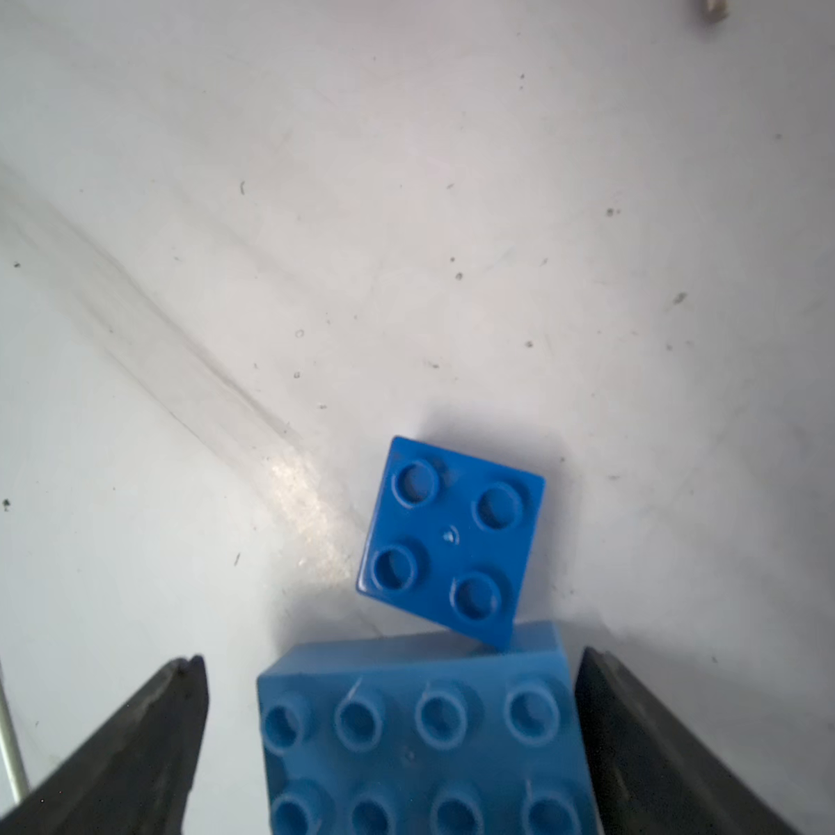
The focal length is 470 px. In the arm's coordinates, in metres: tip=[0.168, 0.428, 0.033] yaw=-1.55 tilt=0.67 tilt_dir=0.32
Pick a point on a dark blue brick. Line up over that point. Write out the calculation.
Dark blue brick: pixel (450, 539)
Where the gripper would land: (390, 684)
Gap right in the image ≈ 0.014 m
Gap up in the image ≈ 0.028 m
Image right, in the arm's axes = (cos(yaw), sin(yaw)) = (cos(-1.55), sin(-1.55)) = (0.021, -1.000)
Image up, in the arm's axes = (-sin(yaw), cos(yaw)) = (1.000, 0.021)
Move = gap right * image right + gap up * image up = 0.014 * (0.021, -1.000) + 0.028 * (1.000, 0.021) = (0.028, -0.013) m
New position = tip + move = (0.168, 0.428) + (0.028, -0.013) = (0.196, 0.415) m
Distance to move = sqrt(0.028^2 + (-0.013)^2) = 0.031 m
Lined up before the move (within 0.02 m)? 0.031 >= 0.02, so no
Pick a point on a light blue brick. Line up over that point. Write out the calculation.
Light blue brick: pixel (423, 729)
Where the gripper would land: (390, 684)
Gap right in the image ≈ 0.009 m
Gap up in the image ≈ -0.002 m
Image right, in the arm's axes = (cos(yaw), sin(yaw)) = (cos(-1.55), sin(-1.55)) = (0.021, -1.000)
Image up, in the arm's axes = (-sin(yaw), cos(yaw)) = (1.000, 0.021)
Move = gap right * image right + gap up * image up = 0.009 * (0.021, -1.000) + (-0.002) * (1.000, 0.021) = (-0.002, -0.009) m
New position = tip + move = (0.168, 0.428) + (-0.002, -0.009) = (0.166, 0.419) m
Distance to move = sqrt((-0.002)^2 + (-0.009)^2) = 0.009 m
Lined up before the move (within 0.02 m)? 0.009 < 0.02, so yes
